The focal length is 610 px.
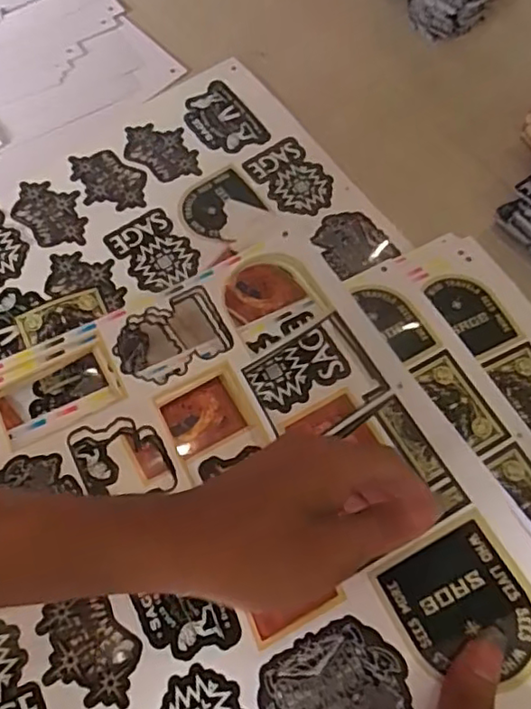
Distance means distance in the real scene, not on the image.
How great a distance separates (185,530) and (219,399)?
0.178m

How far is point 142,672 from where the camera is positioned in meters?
0.343

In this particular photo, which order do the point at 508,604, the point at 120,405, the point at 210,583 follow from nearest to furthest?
the point at 210,583 → the point at 508,604 → the point at 120,405

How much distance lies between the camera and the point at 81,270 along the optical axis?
476mm

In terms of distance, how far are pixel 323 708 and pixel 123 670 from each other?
0.393 feet

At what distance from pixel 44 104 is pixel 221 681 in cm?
48.2

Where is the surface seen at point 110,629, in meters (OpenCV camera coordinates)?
(-0.092, 0.163, 0.352)

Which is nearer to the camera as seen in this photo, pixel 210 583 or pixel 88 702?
pixel 210 583

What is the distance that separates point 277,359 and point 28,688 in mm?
254

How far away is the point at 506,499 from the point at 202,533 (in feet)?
0.492

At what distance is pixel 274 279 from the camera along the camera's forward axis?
47.9 cm

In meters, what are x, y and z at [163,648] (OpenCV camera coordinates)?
(-0.060, 0.170, 0.346)

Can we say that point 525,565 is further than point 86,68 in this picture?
No

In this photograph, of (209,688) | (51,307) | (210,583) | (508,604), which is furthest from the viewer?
(51,307)

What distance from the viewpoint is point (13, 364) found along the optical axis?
16.04 inches

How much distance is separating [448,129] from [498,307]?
0.199 metres

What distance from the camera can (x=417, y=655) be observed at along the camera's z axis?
29.2 cm

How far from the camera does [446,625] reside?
290 mm

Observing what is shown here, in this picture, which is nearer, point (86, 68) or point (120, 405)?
point (120, 405)

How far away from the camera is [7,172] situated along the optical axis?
499 millimetres

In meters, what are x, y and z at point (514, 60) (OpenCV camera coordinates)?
(0.232, -0.277, 0.603)

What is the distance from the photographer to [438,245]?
49.4 cm

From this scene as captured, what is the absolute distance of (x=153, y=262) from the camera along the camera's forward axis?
0.484 m
